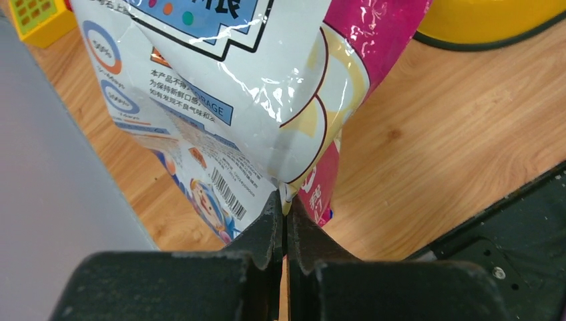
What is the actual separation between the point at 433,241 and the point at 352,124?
154mm

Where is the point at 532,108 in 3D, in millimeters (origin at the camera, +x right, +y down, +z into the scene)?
(238, -54, 277)

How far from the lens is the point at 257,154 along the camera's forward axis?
0.353 ft

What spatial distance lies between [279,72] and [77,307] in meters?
0.084

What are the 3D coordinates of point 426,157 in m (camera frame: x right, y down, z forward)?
(0.148, -0.006, 0.307)

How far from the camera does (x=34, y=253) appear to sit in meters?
0.332

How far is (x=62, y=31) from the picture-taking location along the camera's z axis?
0.428 metres

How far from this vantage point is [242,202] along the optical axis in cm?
16.1

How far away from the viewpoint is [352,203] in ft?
1.090

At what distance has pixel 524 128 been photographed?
280 mm

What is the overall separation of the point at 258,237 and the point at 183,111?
0.255 feet

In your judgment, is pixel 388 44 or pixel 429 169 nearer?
pixel 388 44

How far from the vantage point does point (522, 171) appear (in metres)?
0.282

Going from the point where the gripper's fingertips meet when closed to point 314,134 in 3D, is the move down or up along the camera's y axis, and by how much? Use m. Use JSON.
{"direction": "up", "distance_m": 0.027}

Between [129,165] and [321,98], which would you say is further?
[129,165]

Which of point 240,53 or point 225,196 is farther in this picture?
point 225,196

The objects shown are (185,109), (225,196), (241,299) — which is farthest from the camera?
(225,196)

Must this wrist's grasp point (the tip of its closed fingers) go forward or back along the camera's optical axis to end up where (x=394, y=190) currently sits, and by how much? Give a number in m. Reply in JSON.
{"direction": "forward", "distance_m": 0.169}

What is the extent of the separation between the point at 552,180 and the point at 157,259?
36.3cm

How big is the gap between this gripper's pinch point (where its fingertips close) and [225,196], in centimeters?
4.1

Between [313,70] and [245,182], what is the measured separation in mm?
77

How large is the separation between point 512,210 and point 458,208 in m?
0.049

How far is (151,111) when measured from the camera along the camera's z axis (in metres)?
0.159

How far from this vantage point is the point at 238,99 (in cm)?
10.3

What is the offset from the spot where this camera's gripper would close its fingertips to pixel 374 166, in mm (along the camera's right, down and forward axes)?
(98, -14, 174)

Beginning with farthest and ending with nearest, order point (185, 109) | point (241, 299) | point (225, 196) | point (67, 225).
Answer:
point (67, 225) → point (225, 196) → point (185, 109) → point (241, 299)

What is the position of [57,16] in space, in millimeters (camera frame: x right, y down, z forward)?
(-324, -206, 401)
